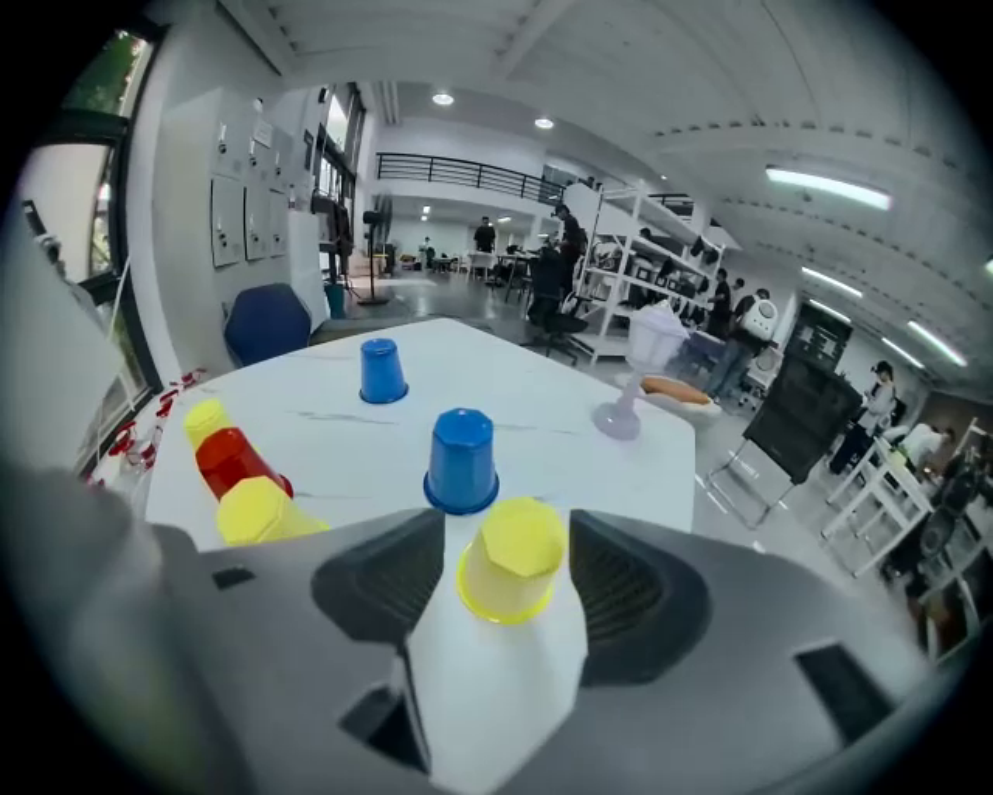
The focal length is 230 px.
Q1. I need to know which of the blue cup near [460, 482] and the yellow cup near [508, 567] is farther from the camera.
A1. blue cup

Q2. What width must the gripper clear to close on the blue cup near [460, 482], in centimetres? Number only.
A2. 5.0

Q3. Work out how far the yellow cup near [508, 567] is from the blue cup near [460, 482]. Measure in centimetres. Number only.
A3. 8.9

